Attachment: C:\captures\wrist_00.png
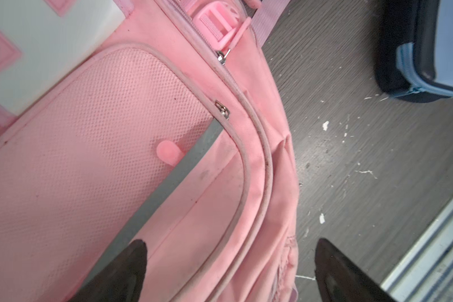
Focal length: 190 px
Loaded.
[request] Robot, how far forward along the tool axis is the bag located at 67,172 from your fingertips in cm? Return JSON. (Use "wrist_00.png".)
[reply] {"value_cm": 4.6}
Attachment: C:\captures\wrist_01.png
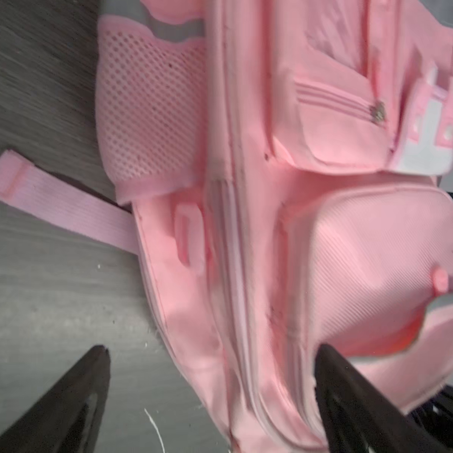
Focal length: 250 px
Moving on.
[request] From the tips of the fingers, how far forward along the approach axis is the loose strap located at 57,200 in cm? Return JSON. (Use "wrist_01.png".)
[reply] {"value_cm": 8.9}
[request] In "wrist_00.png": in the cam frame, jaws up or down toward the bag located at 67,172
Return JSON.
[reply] {"value": "up"}
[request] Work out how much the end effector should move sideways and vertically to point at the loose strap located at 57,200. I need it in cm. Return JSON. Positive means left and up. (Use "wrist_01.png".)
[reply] {"left_cm": 9.5, "up_cm": 2.4}
